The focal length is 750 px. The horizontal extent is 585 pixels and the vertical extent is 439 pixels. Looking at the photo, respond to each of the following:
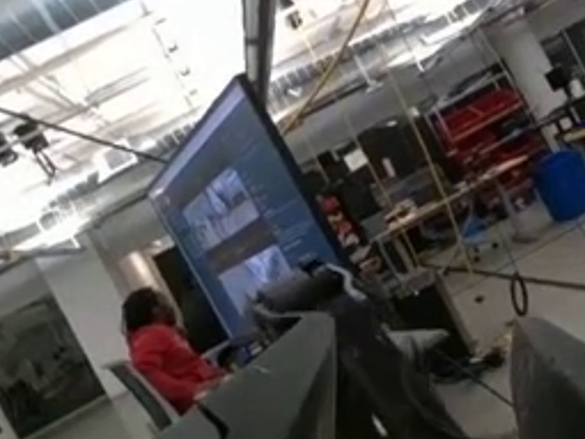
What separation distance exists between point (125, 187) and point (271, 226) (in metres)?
4.146

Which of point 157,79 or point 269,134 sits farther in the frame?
point 157,79

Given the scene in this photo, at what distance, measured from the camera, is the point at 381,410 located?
0.575 metres

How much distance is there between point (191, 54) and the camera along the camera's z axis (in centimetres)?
520.7

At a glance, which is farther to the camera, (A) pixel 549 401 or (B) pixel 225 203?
(B) pixel 225 203

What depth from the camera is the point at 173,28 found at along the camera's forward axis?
4.996 meters

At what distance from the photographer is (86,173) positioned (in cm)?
524.6

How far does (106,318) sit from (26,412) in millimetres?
797

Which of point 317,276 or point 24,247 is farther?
point 24,247

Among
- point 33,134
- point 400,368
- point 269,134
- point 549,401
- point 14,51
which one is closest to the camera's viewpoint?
point 549,401

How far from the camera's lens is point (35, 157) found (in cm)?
519.1

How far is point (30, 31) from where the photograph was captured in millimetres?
3695

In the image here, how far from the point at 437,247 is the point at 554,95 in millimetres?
1389

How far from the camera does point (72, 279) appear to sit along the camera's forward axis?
5222mm

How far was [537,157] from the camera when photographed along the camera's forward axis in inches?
211.62

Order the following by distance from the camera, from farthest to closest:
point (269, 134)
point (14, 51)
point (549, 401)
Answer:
point (14, 51)
point (269, 134)
point (549, 401)

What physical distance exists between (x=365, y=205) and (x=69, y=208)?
204.8cm

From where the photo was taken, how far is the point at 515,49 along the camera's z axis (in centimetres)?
525.6

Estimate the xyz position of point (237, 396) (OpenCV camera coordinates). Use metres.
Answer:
(-0.006, 0.018, 0.077)

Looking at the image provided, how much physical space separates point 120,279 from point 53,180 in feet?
2.654

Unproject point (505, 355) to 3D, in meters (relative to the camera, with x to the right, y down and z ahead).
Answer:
(1.191, 0.753, 4.056)

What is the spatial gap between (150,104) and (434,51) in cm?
204.1

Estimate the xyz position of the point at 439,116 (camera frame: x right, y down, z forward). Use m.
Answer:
(1.072, -0.749, 5.330)
